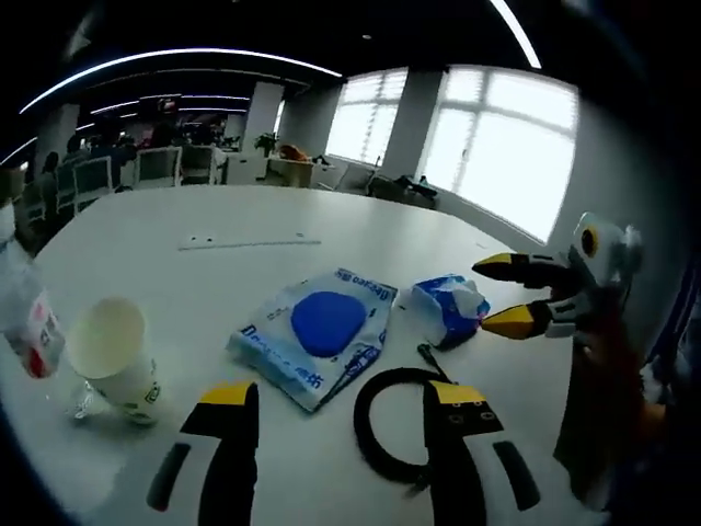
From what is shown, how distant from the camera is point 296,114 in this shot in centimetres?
491.6

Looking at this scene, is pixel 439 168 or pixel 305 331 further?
pixel 439 168

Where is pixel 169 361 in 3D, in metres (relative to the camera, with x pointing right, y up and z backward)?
(-0.172, -0.081, -0.163)

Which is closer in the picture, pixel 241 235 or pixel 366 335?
pixel 366 335

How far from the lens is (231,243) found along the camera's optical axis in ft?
1.296

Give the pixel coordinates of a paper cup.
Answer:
(108, 356)

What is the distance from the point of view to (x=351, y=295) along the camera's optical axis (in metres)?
0.321

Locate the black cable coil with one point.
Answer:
[379,422]

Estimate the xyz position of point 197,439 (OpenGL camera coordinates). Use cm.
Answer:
(-4.8, -5.2, -4.8)

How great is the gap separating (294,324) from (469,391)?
0.195 meters

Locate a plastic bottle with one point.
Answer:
(21, 318)

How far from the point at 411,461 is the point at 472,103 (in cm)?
320.2

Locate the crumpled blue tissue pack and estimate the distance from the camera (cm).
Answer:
(450, 309), 29.2 cm

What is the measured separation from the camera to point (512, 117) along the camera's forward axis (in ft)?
4.951

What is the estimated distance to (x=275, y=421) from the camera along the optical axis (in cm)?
15.7

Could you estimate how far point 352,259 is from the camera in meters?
0.471

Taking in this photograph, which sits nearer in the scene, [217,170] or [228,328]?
[228,328]

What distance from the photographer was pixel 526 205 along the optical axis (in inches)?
62.15

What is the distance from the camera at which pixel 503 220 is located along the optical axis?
1785 millimetres

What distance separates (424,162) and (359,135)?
161.3cm

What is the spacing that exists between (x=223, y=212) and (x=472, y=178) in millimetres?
2479

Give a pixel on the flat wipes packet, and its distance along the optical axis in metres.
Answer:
(318, 344), 0.230 metres
